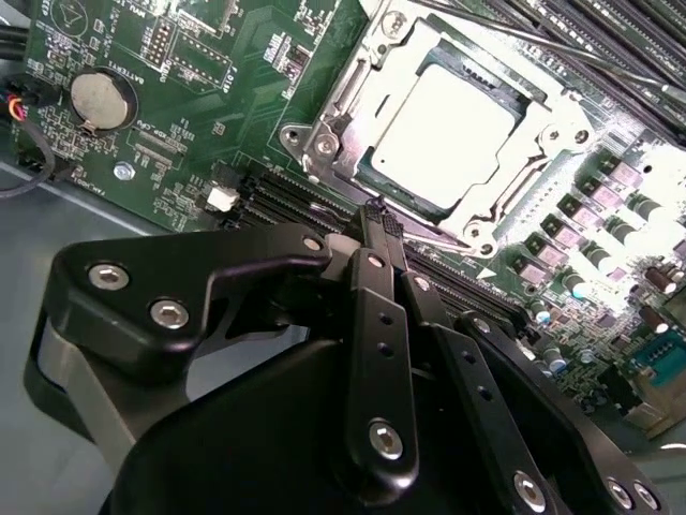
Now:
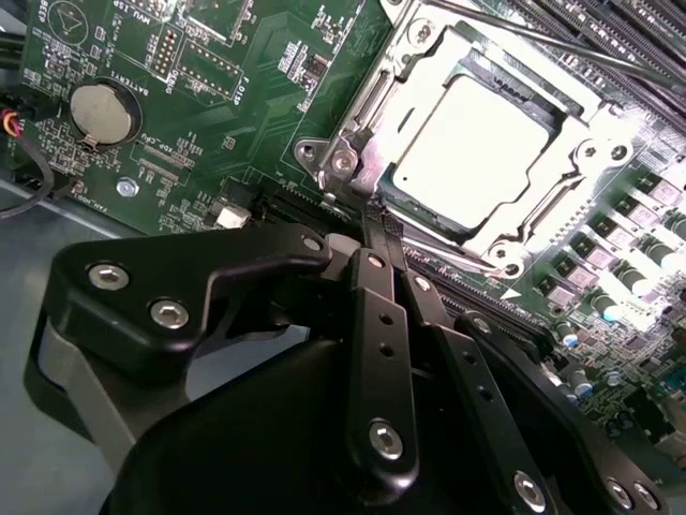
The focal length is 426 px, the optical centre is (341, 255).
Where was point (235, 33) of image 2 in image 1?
[224, 26]
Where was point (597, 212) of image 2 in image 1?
[564, 194]
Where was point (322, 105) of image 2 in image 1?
[304, 93]
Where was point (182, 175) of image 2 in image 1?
[175, 159]
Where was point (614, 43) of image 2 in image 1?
[573, 34]
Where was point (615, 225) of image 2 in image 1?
[580, 205]
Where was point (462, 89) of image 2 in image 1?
[433, 77]
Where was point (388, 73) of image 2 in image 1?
[365, 62]
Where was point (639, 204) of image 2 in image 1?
[601, 185]
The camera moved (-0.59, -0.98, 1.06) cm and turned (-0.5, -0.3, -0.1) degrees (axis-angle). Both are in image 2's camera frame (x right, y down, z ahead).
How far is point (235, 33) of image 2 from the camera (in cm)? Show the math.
Same point in image 1: (224, 26)
Lens distortion: small
Corrected for the turn = (224, 26) rotated by (0.5, 0.3, 0.1) degrees = (226, 21)
Parallax in y = 21 − 33 = -12 px
Pixels from centre = 21 − 255 = -234 px
Depth = (focal length × move down − pixels from centre × move ahead) ÷ parallax = (426 × (-0.98) − (-234) × 1.06) ÷ (-12) = (-417.48 − (-248.04)) ÷ (-12) = -169.44 ÷ (-12) = 14.1 cm
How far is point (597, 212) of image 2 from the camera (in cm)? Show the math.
Same point in image 1: (564, 194)
Lens distortion: small
Corrected for the turn = (564, 194) rotated by (0.5, 0.3, 0.1) degrees = (567, 190)
Parallax in x = 567 − 597 = -30 px
Pixels from centre = 567 − 341 = 226 px
Depth = (focal length × move right − pixels from centre × move ahead) ÷ parallax = (426 × (-0.59) − 226 × 1.06) ÷ (-30) = (-251.34 − 239.56) ÷ (-30) = -490.9 ÷ (-30) = 16.4 cm
